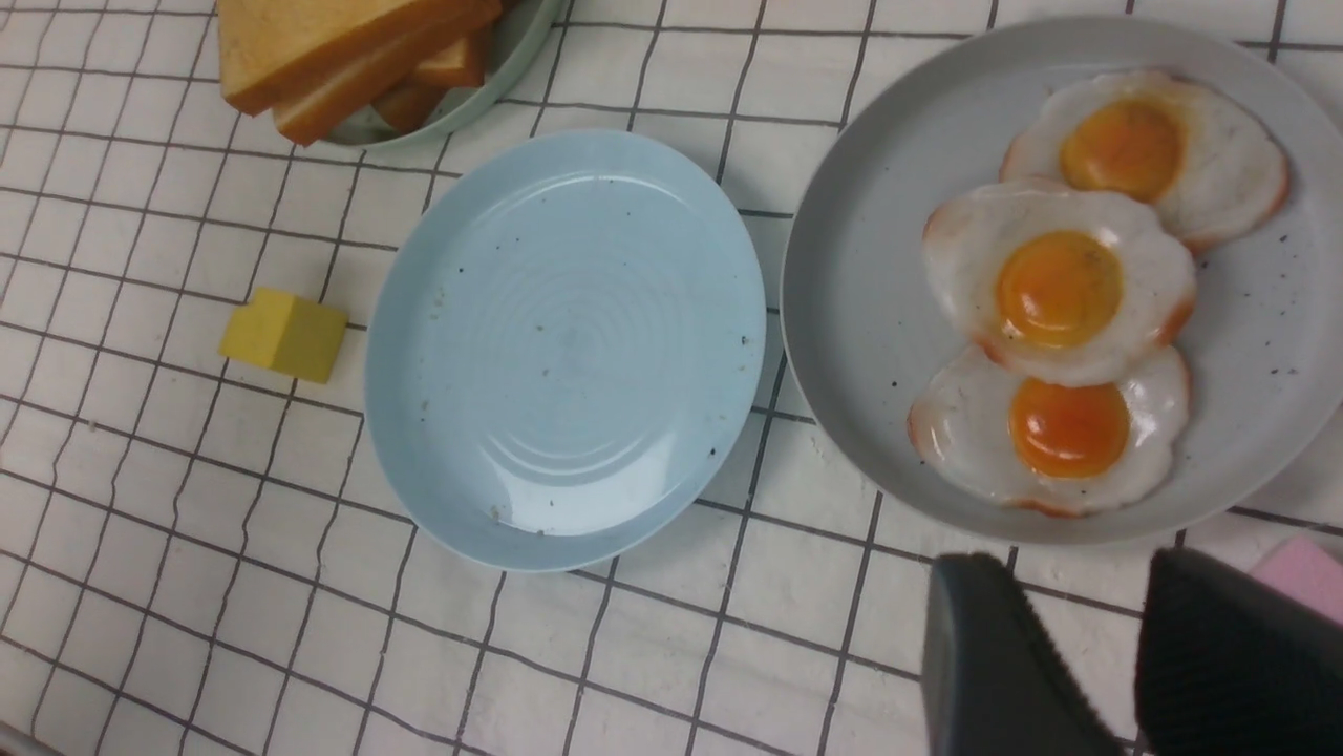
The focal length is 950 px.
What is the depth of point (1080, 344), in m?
0.319
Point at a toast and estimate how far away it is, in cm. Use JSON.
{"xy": [310, 111], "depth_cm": 43.0}
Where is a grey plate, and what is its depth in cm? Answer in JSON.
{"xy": [869, 337], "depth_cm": 36.3}
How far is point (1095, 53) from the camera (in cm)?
34.6
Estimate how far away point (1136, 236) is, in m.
0.318
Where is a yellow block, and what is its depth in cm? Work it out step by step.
Location: (286, 332)
Edge pixels: (271, 369), (296, 296)
Span in the image = sqrt((296 - 271)**2 + (369 - 296)**2) = 77 px
True span ~ 3.5 cm
Depth = focal length * true span / span in the image = 950 * 3.5 / 77 = 43.2 cm
